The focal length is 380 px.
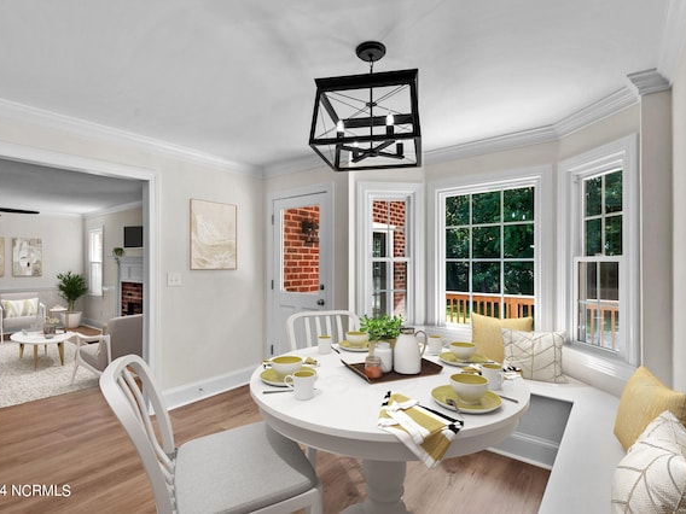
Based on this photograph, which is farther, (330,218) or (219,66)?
(330,218)

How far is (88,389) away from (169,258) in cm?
188

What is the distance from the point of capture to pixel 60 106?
104 inches

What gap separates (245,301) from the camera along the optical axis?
418 centimetres

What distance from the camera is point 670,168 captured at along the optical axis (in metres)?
2.06

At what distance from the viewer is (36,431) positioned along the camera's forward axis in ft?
10.1

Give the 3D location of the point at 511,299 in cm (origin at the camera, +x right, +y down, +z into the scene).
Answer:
(148, 38, 331)

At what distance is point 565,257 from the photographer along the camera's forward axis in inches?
114

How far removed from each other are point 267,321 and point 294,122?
2302mm

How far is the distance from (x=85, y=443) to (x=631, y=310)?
12.8 feet

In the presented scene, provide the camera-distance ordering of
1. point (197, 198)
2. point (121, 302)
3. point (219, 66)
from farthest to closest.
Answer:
1. point (121, 302)
2. point (197, 198)
3. point (219, 66)

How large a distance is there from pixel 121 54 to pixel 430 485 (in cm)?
294

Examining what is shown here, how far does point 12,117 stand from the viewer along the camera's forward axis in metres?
2.61

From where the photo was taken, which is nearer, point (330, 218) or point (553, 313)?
point (553, 313)

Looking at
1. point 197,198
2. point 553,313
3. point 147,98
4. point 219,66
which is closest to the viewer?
point 219,66

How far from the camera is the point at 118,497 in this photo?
2.17m

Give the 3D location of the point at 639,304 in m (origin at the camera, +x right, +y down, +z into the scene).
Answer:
(1.83, 0.29, 2.32)

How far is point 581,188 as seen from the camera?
2879 millimetres

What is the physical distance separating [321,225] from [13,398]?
11.5ft

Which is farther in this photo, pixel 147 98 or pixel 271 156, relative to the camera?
pixel 271 156

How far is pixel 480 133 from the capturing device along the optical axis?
3138mm

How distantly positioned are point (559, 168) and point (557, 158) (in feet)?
0.34

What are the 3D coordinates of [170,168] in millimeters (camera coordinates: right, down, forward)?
(-1590, -821, 3538)
